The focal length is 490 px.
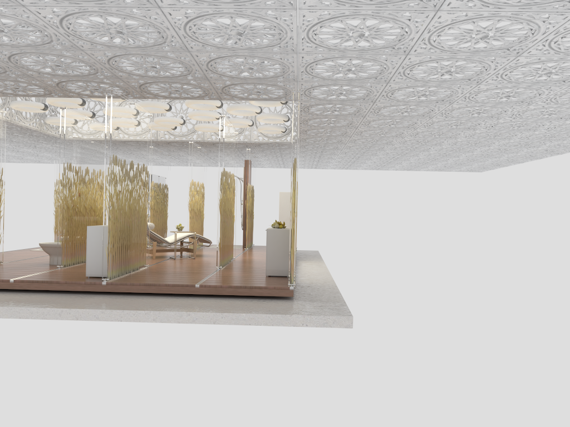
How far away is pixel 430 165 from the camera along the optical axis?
17854 millimetres

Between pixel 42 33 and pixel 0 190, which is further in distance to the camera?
pixel 0 190

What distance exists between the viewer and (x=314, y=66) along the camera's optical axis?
6105 mm

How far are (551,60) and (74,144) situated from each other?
23.3 feet

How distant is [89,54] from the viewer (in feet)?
19.1

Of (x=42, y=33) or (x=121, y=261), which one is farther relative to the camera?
(x=121, y=261)

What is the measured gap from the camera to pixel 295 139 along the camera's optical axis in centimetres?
1289

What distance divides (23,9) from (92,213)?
5025 mm

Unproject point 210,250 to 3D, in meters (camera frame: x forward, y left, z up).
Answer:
(12.28, 1.85, -0.92)

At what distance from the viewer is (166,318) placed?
5572mm

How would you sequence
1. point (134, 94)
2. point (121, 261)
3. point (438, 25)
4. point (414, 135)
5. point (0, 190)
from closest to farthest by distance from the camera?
point (438, 25), point (121, 261), point (134, 94), point (0, 190), point (414, 135)

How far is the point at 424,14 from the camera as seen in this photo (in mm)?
4430

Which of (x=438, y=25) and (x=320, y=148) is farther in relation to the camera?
(x=320, y=148)

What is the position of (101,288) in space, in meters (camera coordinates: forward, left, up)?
(6.53, 2.43, -1.00)

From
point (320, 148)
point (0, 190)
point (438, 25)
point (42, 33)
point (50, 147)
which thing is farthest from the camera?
point (50, 147)

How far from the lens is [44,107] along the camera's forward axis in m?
10.1

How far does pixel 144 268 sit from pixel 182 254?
293 centimetres

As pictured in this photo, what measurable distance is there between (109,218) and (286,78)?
3.04 meters

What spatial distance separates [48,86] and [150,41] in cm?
292

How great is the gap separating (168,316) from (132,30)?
3084 mm

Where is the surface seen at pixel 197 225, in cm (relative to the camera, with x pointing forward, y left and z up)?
(1236, 219, -30)

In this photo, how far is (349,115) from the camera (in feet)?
29.7

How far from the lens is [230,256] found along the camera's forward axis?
9338 mm
